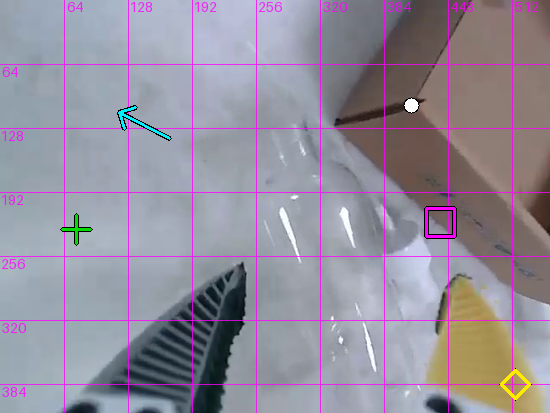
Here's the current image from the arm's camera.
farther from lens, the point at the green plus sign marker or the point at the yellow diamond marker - The point at the green plus sign marker
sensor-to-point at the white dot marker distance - 12.8 centimetres
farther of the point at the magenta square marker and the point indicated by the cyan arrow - The point at the magenta square marker
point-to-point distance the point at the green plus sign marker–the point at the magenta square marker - 16.6 centimetres
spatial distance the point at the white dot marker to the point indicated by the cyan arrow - 10.3 centimetres
